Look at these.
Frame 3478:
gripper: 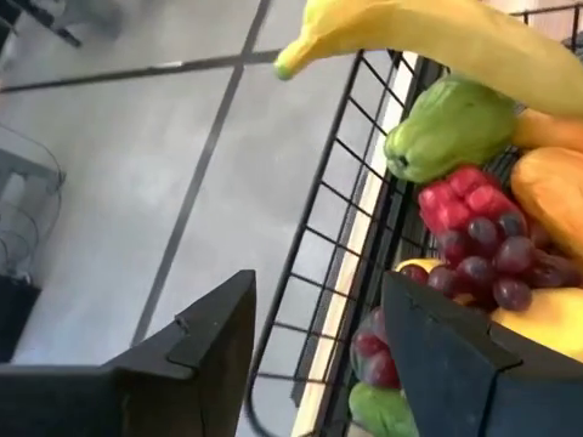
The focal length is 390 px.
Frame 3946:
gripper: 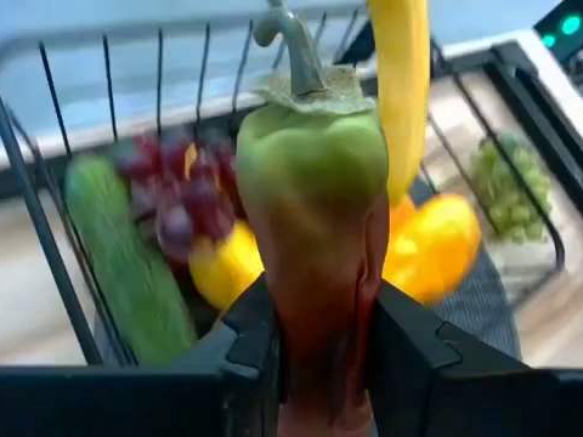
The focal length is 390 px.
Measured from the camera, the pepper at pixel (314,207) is 0.07 m away.
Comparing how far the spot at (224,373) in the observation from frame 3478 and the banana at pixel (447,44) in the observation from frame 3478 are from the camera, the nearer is the spot at (224,373) in the observation from frame 3478.
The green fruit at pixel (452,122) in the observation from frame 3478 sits 0.25 m from the camera.
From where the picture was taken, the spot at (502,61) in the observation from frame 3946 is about 0.54 m away.
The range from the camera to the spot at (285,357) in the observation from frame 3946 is 0.08 m.
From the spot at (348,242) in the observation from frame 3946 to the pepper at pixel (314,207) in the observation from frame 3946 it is 0.01 m.
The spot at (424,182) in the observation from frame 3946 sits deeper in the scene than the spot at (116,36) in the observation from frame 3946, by 0.20 m.
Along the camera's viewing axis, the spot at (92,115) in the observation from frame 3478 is 2.62 m out.
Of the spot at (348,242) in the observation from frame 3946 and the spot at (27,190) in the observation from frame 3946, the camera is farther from the spot at (27,190) in the observation from frame 3946.
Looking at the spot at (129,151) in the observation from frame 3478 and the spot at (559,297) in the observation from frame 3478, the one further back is the spot at (129,151) in the observation from frame 3478.
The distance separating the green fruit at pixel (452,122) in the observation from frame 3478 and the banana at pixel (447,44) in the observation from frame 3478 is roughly 0.05 m.
